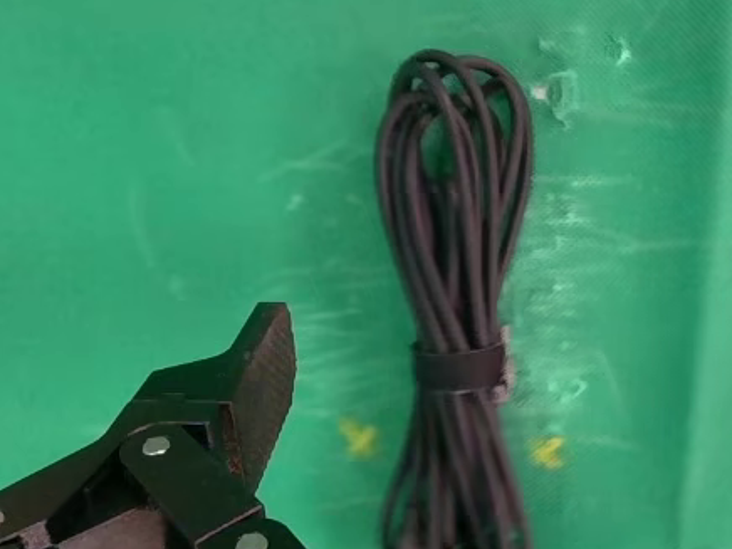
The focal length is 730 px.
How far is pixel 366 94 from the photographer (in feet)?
0.734

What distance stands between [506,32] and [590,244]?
6.8 cm

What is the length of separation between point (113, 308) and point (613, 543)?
7.16 inches

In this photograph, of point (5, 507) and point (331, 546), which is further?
point (331, 546)

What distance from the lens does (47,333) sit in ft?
0.845

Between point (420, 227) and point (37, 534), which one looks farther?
point (420, 227)

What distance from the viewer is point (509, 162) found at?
21.1cm

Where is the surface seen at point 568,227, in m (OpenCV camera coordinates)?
(0.062, -0.014, 0.217)

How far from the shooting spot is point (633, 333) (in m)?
0.219

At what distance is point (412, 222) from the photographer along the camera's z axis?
212 mm

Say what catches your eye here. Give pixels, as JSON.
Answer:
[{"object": "data cable", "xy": [457, 308]}]

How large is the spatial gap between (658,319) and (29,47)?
0.689ft

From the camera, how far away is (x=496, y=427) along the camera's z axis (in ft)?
0.737

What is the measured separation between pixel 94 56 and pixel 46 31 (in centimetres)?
1.6

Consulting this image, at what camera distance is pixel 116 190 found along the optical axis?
9.62 inches

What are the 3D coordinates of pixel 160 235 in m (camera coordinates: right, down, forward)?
(-0.063, -0.012, 0.244)

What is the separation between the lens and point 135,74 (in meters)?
0.236

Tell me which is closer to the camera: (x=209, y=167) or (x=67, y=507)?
(x=67, y=507)
